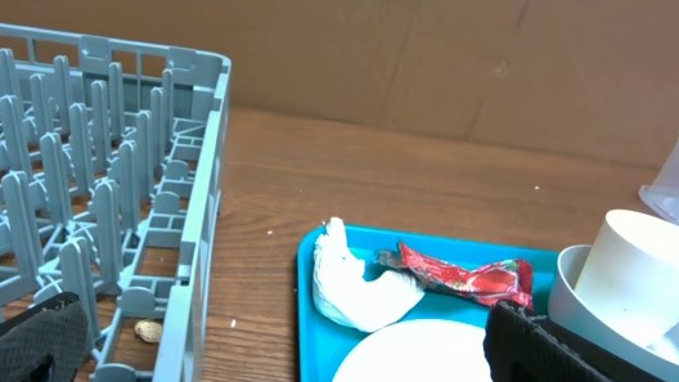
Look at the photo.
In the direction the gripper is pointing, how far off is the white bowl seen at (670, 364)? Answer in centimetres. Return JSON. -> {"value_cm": 10.4}
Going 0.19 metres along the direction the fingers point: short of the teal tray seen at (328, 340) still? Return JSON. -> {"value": false}
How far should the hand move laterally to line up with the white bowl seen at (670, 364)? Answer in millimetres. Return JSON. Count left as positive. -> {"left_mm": -234}
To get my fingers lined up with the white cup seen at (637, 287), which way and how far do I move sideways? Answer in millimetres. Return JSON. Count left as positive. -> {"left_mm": -246}
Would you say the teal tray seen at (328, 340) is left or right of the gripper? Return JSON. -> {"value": "right"}
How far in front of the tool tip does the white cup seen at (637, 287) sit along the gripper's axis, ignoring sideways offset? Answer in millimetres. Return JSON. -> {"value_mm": 154}
